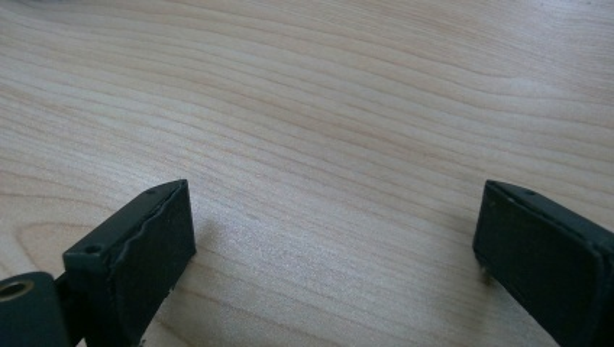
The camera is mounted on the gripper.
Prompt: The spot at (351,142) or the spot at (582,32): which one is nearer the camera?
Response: The nearer one is the spot at (351,142).

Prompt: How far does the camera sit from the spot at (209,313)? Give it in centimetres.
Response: 8.7 centimetres or so.

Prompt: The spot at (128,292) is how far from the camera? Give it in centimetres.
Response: Around 5.8 centimetres.

